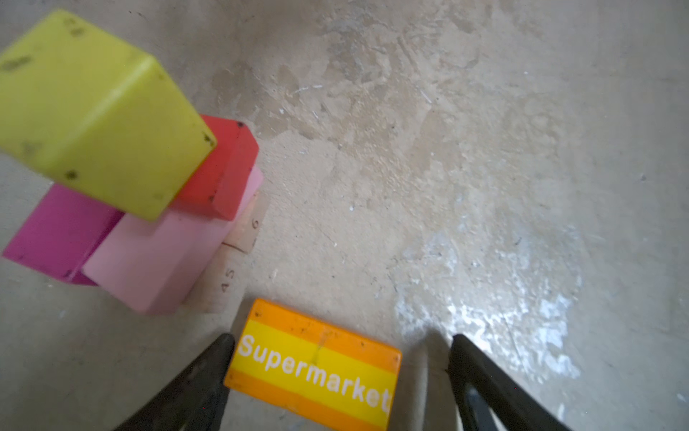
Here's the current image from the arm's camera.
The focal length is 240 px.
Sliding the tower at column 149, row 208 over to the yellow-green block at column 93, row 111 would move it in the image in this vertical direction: up.
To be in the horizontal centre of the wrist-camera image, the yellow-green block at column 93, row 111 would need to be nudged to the right.
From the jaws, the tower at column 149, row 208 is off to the left as seen in the photo.
